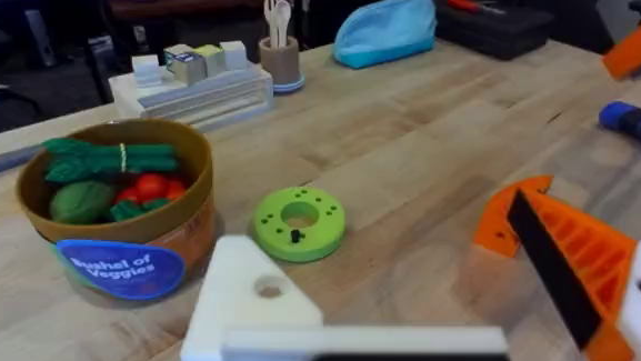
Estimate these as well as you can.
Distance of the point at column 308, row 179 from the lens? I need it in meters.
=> approximately 0.462 meters
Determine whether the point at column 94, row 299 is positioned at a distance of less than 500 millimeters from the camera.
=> yes
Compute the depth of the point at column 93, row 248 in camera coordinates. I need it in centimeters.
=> approximately 26.7 centimeters
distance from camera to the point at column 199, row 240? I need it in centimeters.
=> approximately 32.3 centimeters
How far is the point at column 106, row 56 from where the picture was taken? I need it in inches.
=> approximately 104.8 inches
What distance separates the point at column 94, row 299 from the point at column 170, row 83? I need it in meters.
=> approximately 0.294 meters
